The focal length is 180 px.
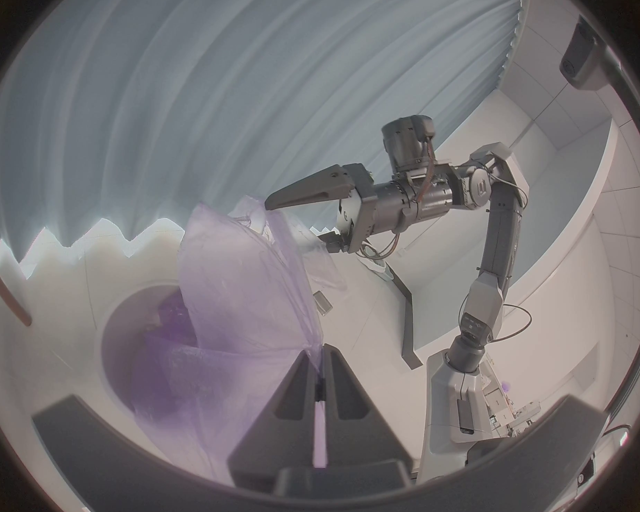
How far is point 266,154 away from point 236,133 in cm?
16.3

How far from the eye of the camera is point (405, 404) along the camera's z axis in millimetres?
726

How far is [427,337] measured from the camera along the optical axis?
103.8 cm

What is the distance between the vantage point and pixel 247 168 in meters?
0.584

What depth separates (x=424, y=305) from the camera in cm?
149.1

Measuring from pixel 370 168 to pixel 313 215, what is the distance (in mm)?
487

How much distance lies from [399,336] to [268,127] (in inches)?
57.65

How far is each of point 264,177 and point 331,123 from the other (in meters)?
0.330

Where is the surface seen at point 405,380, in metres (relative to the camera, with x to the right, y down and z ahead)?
(0.510, 0.739, 0.881)

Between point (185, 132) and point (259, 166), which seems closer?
point (185, 132)

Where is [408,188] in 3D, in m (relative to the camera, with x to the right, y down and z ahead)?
(0.100, -0.076, 0.185)

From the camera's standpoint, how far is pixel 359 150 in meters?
0.841

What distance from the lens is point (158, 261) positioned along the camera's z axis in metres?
0.450

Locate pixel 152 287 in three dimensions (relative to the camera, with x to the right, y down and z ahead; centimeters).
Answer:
(-25.7, 4.9, 21.1)

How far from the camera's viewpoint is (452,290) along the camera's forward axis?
4.311ft

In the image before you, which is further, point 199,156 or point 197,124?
point 199,156

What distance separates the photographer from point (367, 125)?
70.2 cm

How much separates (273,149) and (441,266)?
198.9cm

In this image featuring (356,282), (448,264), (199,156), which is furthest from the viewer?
(448,264)

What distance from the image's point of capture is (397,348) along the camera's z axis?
1.087 m

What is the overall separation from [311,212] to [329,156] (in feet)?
1.477

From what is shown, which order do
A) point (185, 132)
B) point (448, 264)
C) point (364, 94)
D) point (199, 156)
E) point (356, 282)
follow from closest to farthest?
point (185, 132) < point (199, 156) < point (364, 94) < point (356, 282) < point (448, 264)

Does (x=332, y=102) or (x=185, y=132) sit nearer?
(x=185, y=132)
